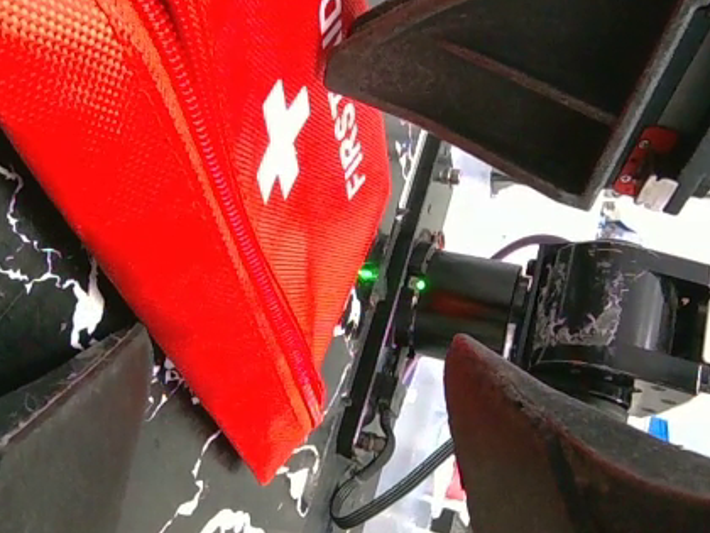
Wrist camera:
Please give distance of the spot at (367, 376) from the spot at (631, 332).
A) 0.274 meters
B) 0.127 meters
B

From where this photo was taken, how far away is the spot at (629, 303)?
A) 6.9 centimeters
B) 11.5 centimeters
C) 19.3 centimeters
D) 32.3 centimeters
D

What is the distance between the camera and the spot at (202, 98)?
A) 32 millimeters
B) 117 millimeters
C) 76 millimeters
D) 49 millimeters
B

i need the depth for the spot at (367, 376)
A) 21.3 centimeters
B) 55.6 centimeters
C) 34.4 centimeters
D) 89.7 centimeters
C

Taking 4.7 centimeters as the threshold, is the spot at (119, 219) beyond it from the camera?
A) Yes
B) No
A

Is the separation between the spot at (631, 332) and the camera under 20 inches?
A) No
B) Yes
B

